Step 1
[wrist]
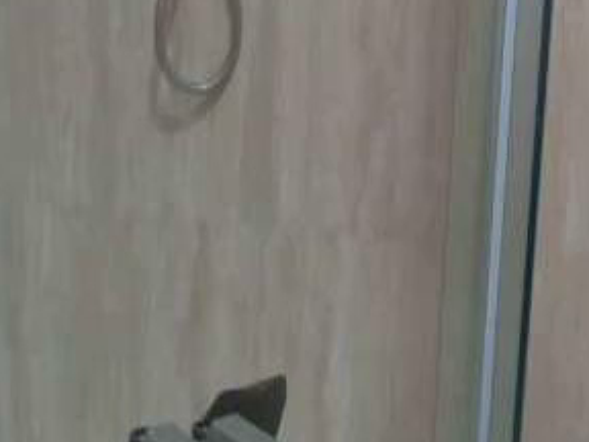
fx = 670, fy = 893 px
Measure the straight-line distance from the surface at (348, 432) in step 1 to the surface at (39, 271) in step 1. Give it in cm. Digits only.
51.4
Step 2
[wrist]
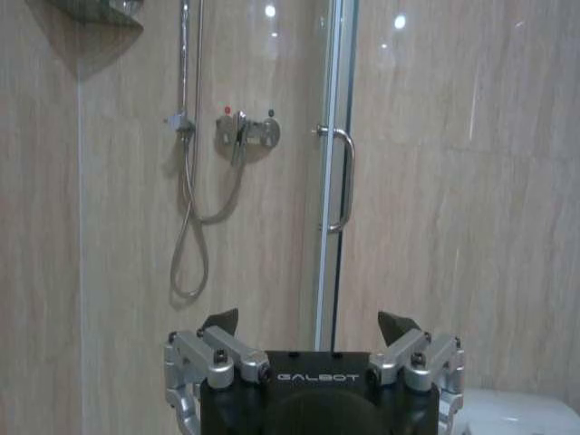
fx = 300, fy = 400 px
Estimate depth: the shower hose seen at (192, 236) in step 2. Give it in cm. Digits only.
100.9
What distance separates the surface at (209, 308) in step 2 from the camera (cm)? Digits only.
103.1
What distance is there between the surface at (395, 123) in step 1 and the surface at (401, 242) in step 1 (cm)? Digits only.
13.5
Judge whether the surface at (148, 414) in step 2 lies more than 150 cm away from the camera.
No.
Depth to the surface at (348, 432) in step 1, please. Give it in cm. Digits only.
104.9
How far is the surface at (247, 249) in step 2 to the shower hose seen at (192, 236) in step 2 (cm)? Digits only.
19.3
